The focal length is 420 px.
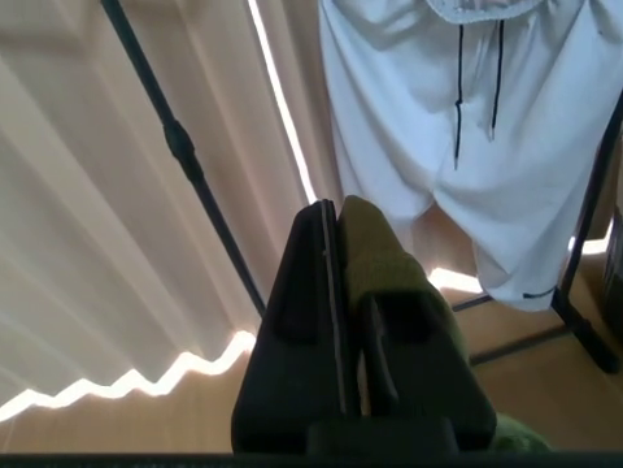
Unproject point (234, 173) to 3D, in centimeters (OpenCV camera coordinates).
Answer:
(-17.9, -13.8, 97.3)

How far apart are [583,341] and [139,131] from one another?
1192mm

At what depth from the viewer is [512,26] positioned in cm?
54.8

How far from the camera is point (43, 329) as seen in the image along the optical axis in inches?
45.40

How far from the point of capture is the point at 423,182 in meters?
0.79

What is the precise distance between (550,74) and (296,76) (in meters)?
0.41

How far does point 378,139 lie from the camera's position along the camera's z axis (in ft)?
2.64

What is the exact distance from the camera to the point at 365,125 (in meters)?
0.80

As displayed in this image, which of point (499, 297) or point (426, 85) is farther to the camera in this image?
point (499, 297)

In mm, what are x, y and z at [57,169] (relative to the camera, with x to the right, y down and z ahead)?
(-500, -126, 826)

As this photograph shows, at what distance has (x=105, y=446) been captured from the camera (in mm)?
1286

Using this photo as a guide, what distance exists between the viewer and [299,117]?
0.84 meters

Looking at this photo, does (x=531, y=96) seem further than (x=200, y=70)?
No

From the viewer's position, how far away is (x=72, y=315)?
1.15 metres

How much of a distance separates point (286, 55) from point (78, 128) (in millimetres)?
399

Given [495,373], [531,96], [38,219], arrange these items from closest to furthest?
[531,96] < [38,219] < [495,373]

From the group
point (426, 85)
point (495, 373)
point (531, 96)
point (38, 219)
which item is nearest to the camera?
point (531, 96)

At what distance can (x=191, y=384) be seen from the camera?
1381 millimetres

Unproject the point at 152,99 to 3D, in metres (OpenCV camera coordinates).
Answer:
(-0.219, -0.184, 0.581)

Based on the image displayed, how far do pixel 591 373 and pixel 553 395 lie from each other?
0.377ft

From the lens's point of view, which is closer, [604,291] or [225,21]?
[225,21]

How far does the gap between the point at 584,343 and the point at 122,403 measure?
1.39m

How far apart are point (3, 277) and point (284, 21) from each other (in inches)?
34.51
